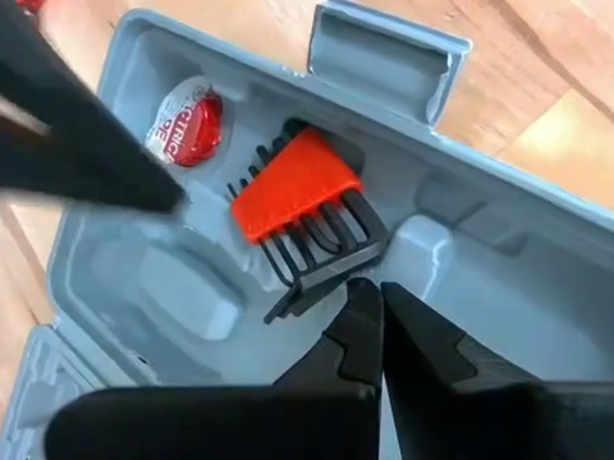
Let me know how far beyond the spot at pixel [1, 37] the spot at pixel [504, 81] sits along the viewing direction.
3.2cm farther.
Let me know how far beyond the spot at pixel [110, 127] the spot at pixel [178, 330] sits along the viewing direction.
7.2cm farther.
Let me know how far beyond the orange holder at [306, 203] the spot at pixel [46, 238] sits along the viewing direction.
10.5cm farther.
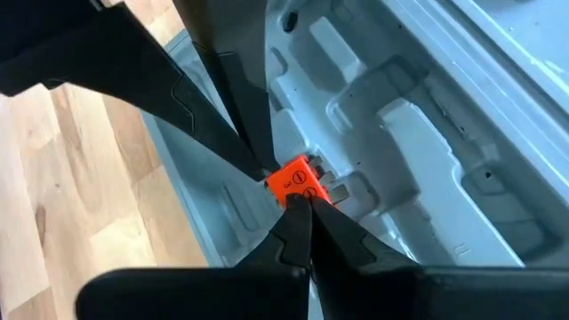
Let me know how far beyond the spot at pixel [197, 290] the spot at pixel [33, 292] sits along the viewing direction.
14.6cm farther.
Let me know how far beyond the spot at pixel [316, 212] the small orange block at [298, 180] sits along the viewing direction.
2.3cm farther.
